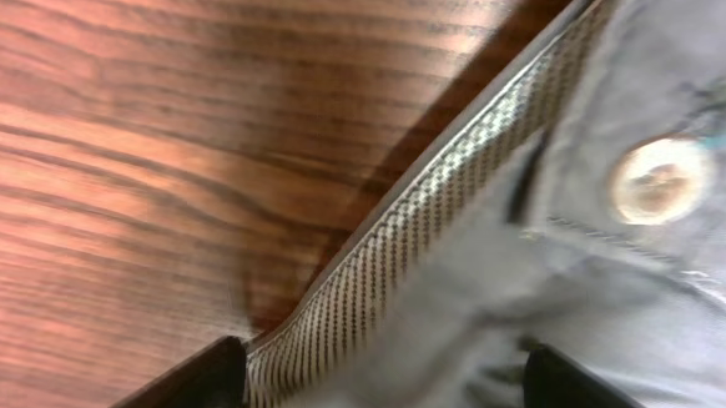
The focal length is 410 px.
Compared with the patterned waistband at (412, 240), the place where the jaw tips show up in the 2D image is lower.
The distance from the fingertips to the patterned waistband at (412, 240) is 33 mm.
